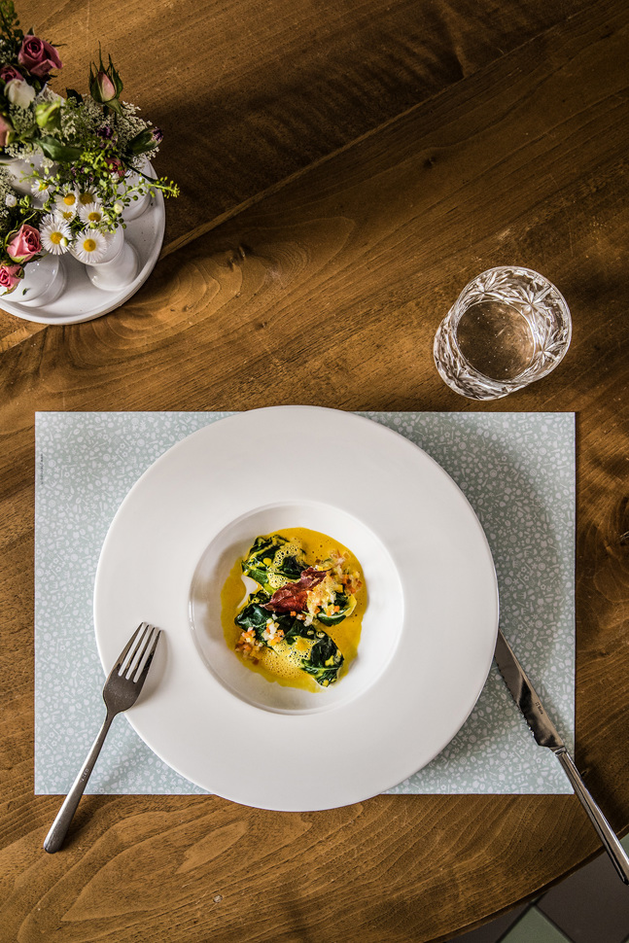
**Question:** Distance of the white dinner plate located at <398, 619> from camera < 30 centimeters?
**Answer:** No.

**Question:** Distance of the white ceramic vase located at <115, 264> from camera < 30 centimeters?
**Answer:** No.

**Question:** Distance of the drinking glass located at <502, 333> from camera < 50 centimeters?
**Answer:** No.

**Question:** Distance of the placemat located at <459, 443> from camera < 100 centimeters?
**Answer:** Yes.

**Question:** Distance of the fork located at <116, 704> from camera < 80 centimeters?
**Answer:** Yes.

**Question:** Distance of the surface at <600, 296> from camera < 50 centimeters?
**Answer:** No.

